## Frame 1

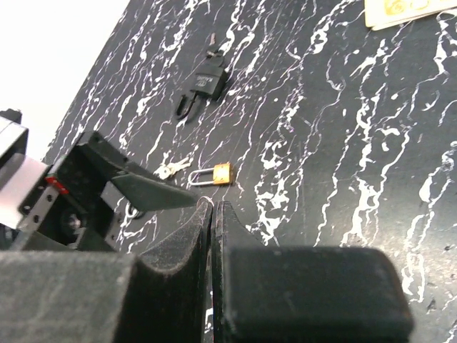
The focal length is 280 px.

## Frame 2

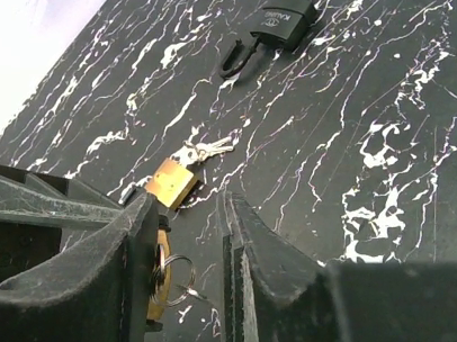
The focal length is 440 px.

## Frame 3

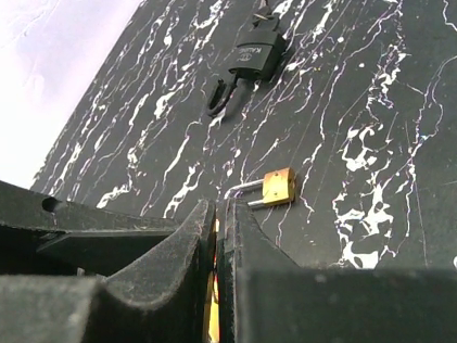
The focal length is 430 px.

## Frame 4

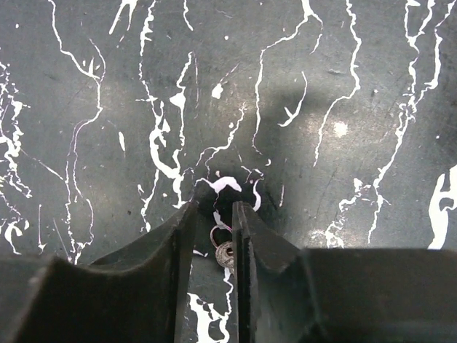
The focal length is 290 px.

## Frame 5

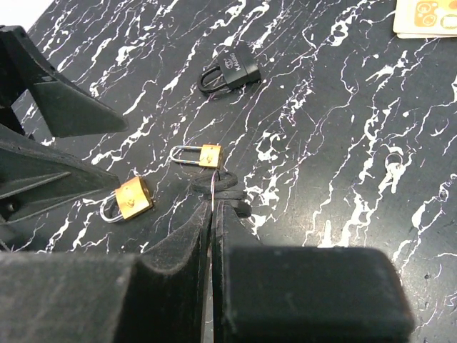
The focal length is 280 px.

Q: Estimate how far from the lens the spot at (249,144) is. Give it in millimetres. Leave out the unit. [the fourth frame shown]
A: 147
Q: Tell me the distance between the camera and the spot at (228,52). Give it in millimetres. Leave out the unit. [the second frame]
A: 490
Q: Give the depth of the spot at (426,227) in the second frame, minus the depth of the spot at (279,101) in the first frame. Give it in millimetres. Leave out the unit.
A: -112
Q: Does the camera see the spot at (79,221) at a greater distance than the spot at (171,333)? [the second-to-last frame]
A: Yes
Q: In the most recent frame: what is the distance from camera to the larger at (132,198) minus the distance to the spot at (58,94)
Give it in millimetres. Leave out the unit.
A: 114
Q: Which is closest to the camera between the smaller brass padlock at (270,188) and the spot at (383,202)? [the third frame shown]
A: spot at (383,202)
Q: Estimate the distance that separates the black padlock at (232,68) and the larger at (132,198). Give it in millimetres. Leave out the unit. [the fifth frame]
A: 220
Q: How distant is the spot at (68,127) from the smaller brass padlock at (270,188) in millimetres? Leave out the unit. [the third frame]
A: 490
